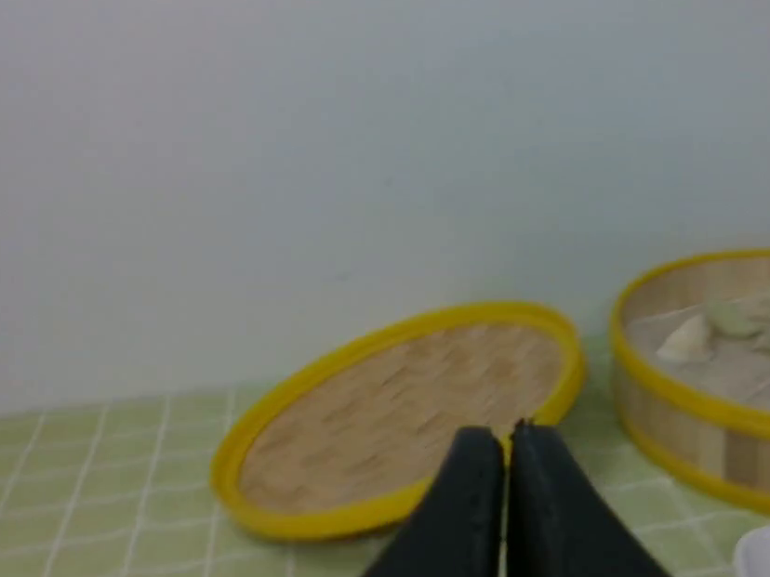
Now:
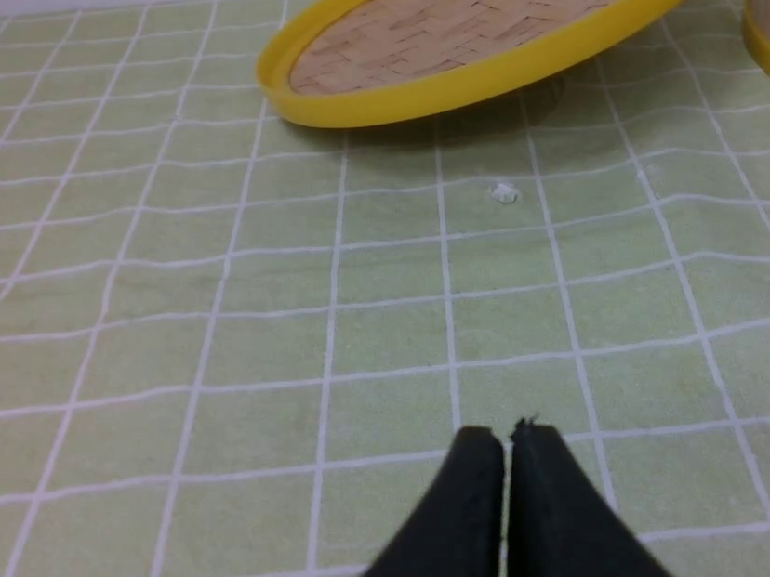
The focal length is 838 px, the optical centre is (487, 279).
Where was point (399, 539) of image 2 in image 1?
on the gripper
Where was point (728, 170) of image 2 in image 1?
hidden
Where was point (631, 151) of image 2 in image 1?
hidden
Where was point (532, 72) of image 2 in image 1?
hidden
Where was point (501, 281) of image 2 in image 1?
out of view
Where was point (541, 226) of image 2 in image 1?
out of view
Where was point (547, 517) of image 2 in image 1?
on the gripper
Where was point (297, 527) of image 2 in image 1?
out of view
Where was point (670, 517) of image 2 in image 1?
out of view
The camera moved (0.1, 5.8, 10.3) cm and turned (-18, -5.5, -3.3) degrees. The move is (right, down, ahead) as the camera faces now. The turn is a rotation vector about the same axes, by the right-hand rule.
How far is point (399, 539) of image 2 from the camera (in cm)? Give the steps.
In image 1: it moves with the camera, so can't triangulate
Depth: about 8.4 cm
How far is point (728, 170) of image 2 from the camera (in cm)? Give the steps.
In image 1: hidden, so can't triangulate
Depth: about 39.9 cm
